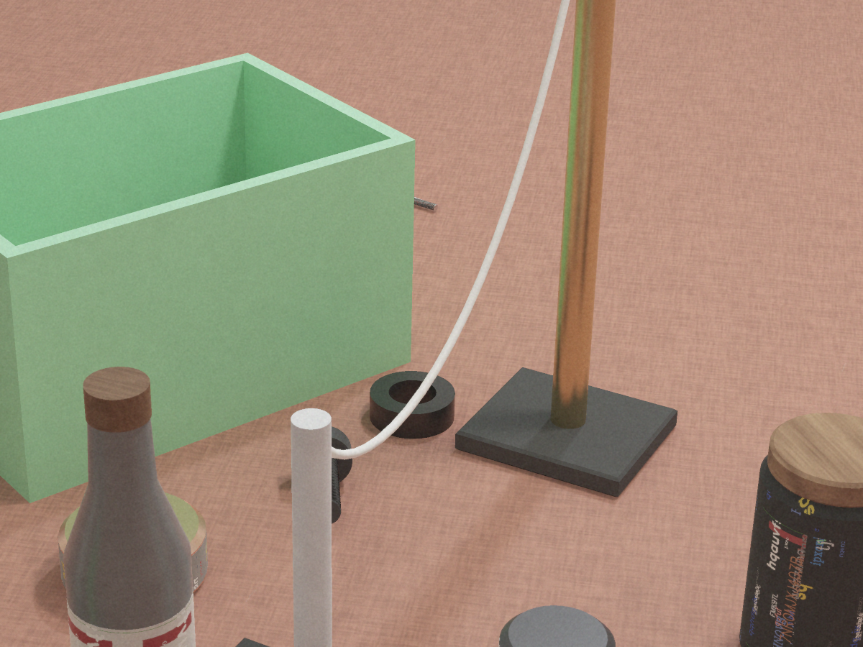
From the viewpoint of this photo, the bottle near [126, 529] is 2.9 ft away.
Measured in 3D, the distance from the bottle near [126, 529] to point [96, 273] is 1.0 ft.
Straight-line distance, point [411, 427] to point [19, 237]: 1.0 ft.
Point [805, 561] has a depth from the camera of 3.3 ft.
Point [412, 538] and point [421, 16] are 3.1 ft apart.
